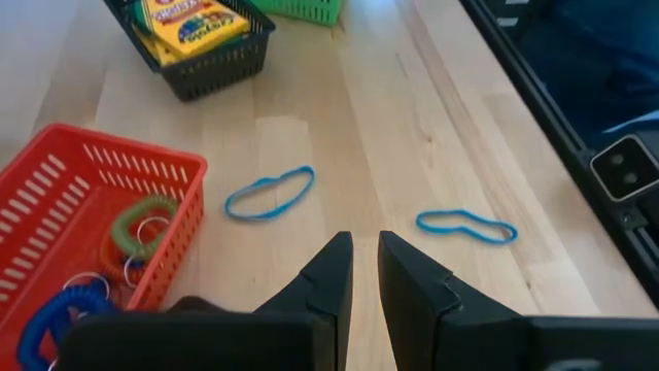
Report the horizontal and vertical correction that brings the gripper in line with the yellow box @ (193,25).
13.7 cm left, 9.2 cm up

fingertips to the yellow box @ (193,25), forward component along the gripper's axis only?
Around 23.5 cm

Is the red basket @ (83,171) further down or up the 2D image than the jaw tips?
Up

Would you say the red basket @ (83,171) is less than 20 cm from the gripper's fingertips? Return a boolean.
False

